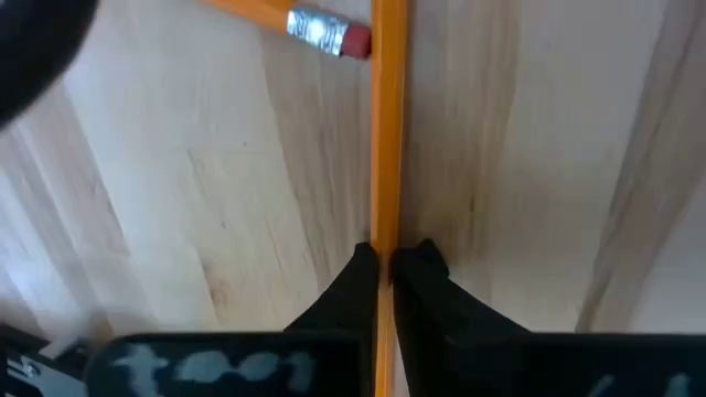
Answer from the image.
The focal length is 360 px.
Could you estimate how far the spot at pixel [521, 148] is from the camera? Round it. Roughly 8 centimeters.
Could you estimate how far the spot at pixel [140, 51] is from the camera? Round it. Roughly 11 centimeters.
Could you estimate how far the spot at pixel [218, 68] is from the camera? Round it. Roughly 10 centimeters.
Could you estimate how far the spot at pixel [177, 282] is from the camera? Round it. Roughly 16 centimeters.
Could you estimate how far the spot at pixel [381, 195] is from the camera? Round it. Roughly 10 centimeters.
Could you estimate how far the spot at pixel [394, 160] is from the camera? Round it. Roughly 9 centimeters.
